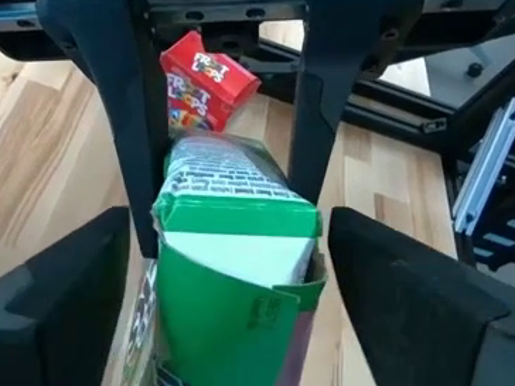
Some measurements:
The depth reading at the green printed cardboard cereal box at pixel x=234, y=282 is 8 centimetres.
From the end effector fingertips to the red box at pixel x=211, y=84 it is 26 centimetres.
